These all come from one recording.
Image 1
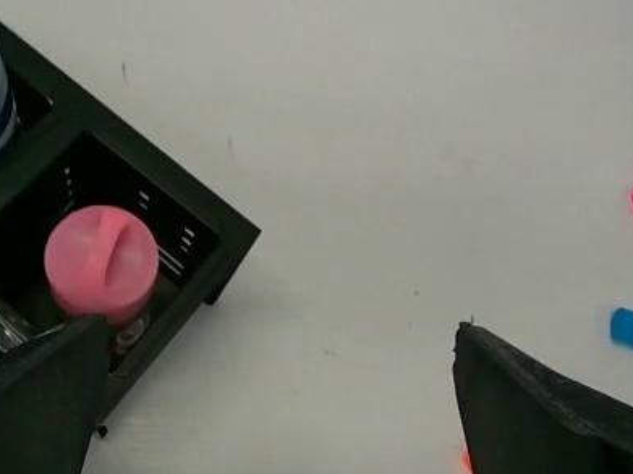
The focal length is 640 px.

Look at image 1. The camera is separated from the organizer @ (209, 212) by 27 centimeters.
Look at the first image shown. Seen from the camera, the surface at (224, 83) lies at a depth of 45 centimeters.
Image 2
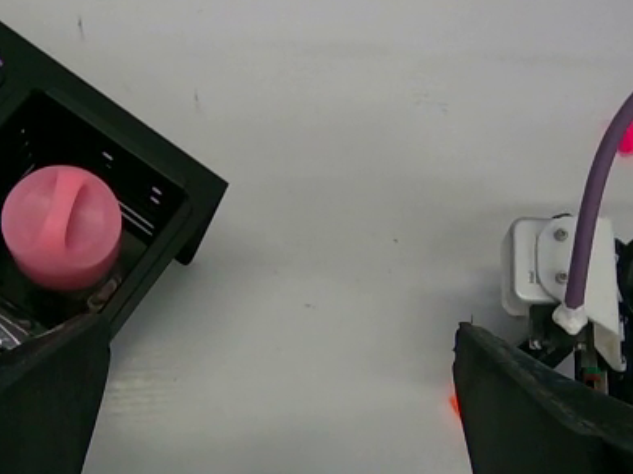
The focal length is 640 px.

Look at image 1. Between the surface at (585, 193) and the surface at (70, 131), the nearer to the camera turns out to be the surface at (70, 131).
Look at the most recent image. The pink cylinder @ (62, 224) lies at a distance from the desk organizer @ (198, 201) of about 6 centimeters.
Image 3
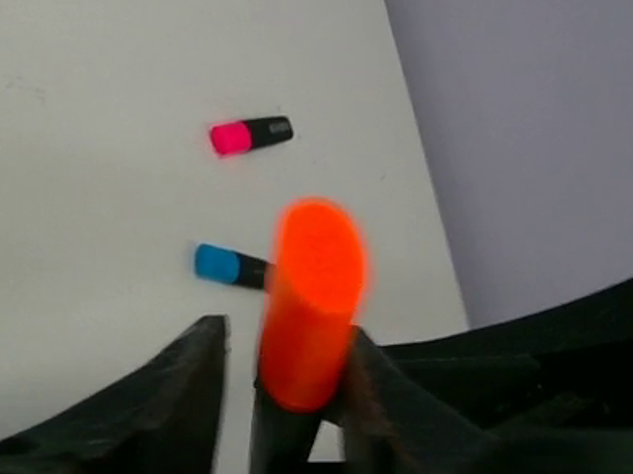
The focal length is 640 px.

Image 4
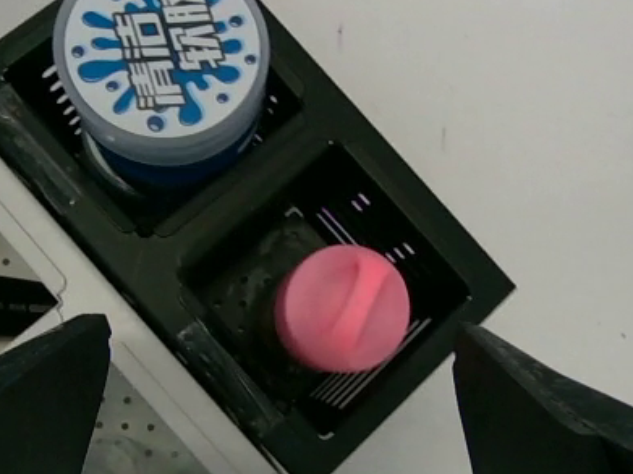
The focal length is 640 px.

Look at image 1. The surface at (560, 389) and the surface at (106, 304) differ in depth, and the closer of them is the surface at (560, 389).
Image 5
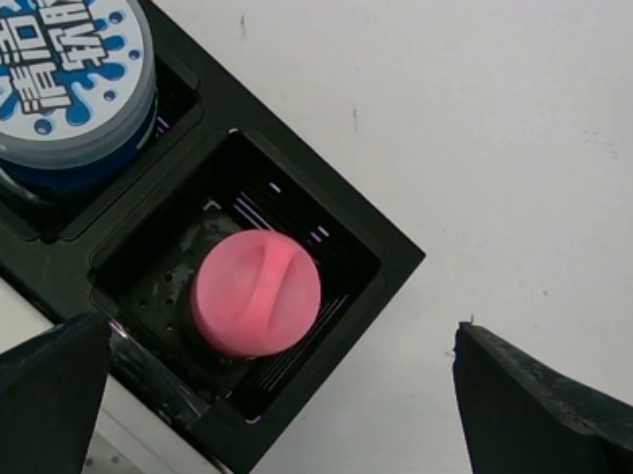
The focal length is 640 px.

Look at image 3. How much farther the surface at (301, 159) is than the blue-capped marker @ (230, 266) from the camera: 14 centimeters.
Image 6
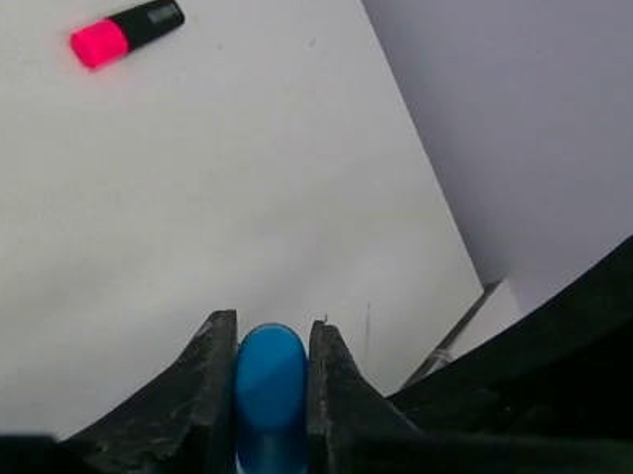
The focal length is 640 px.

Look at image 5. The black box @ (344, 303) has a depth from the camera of 24 centimeters.
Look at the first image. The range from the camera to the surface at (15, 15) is 42 centimeters.
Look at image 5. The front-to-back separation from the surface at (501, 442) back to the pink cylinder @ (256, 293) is 8 centimeters.
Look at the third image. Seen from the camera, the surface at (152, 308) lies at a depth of 45 centimeters.
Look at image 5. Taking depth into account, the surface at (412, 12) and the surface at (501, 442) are 35 centimeters apart.
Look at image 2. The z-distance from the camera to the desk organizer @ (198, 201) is 26 centimeters.
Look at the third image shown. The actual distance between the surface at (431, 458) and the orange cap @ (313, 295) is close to 4 centimeters.
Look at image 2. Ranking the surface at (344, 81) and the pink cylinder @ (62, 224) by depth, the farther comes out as the surface at (344, 81).
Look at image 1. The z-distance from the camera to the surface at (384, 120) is 48 centimeters.
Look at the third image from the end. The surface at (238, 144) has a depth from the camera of 21 centimeters.
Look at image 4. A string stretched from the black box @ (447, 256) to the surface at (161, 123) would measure 11 centimeters.
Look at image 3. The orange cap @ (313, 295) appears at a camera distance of 10 centimeters.
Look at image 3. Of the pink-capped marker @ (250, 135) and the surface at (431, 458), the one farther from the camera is the pink-capped marker @ (250, 135).
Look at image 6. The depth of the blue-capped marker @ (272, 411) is 11 centimeters.
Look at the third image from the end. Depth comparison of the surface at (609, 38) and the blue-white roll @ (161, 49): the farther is the surface at (609, 38).
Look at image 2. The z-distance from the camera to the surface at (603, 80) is 53 centimeters.
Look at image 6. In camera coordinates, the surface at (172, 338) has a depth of 42 centimeters.
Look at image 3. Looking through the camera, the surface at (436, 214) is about 84 centimeters away.
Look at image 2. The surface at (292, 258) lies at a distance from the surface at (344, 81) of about 14 centimeters.
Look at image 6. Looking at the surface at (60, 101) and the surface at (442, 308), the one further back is the surface at (442, 308).
